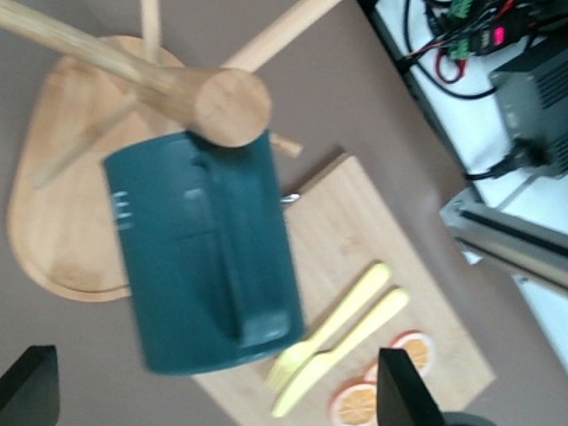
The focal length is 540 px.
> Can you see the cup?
Yes.
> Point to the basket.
Not in this picture.
